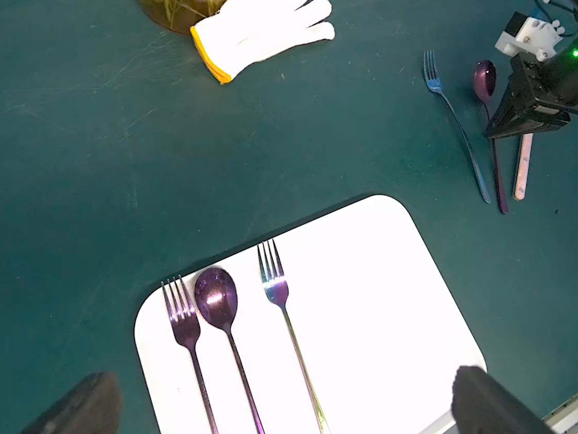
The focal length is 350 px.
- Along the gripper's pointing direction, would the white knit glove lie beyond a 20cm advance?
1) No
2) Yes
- 2
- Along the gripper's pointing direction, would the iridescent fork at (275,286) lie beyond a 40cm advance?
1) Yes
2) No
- 2
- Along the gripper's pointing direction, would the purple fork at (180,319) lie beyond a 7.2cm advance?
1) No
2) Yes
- 2
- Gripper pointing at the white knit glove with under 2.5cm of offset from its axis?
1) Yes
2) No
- 2
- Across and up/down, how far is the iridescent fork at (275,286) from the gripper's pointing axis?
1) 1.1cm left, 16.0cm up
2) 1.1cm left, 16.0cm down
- 2
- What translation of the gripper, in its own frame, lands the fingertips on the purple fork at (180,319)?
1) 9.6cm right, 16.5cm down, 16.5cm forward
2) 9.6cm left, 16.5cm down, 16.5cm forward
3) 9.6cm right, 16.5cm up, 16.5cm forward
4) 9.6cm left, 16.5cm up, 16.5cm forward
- 2
